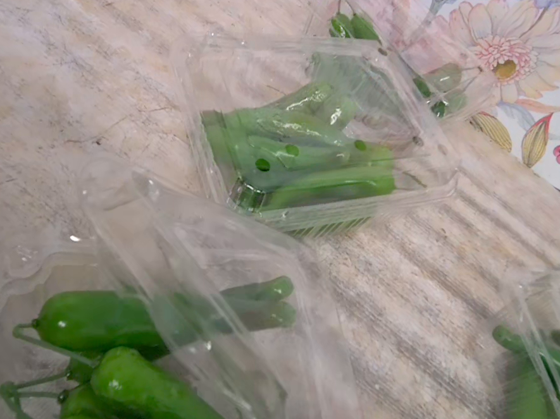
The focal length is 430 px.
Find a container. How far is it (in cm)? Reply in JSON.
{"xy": [323, 150], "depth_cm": 28.4}
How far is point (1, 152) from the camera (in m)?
0.244
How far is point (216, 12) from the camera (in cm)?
41.4
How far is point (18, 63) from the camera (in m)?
0.284
